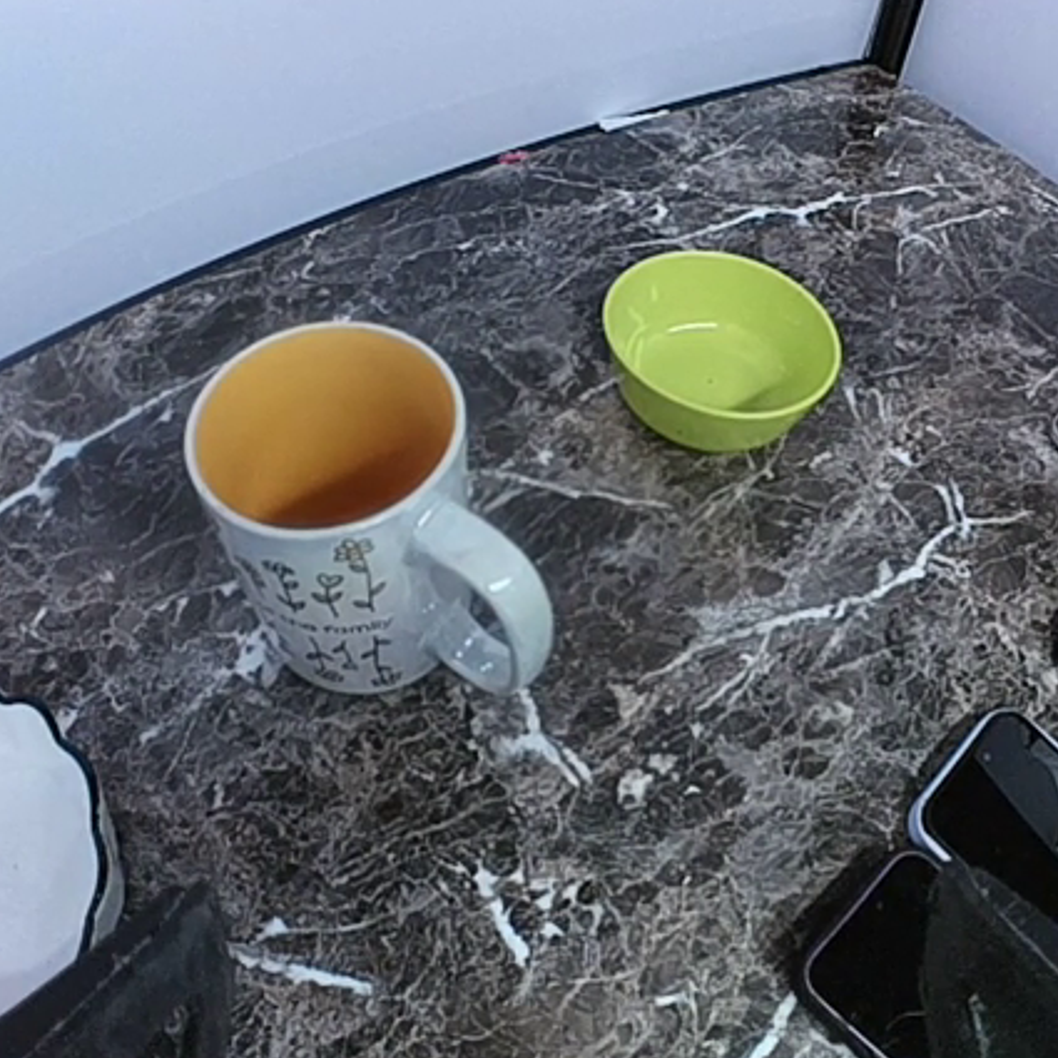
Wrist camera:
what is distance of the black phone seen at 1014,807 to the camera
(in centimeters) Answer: The black phone seen at 1014,807 sits about 29.5 centimeters away.
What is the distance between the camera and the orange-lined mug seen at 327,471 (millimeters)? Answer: 312 millimeters or so.
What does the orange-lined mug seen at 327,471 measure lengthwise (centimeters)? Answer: Roughly 13.4 centimeters.
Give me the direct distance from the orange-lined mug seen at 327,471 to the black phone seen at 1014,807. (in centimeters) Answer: Straight line: 30.3 centimeters.
